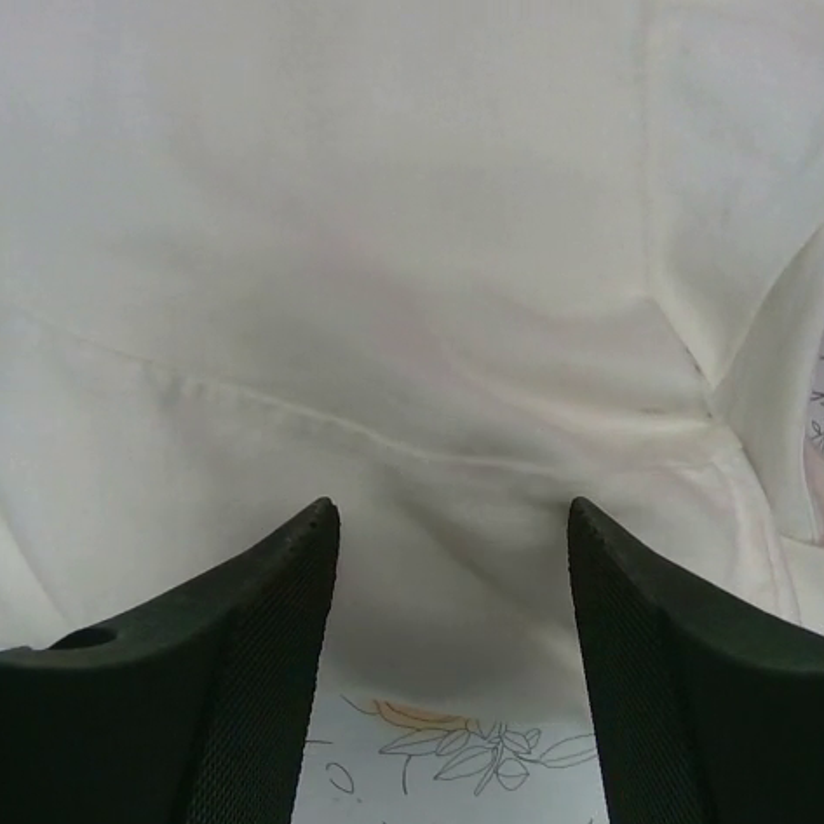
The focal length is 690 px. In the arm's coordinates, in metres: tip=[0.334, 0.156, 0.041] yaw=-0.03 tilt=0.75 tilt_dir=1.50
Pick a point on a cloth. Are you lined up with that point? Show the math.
Cloth: pixel (450, 269)
Going straight down, the gripper lands at: (449, 502)
Error right in the image ≈ -0.001 m
Error up in the image ≈ 0.054 m
Image right, in the arm's axes = (cos(yaw), sin(yaw)) = (cos(-0.03), sin(-0.03)) = (1.000, -0.030)
Image up, in the arm's axes = (-sin(yaw), cos(yaw)) = (0.030, 1.000)
Move = error right * image right + error up * image up = -0.001 * (1.000, -0.030) + 0.054 * (0.030, 1.000) = (0.001, 0.054) m
Target = tip + move = (0.334, 0.156) + (0.001, 0.054) = (0.335, 0.210) m
Length of the move = sqrt(0.001^2 + 0.054^2) = 0.054 m
Lined up (within 0.02 m)? 0.054 >= 0.02, so no
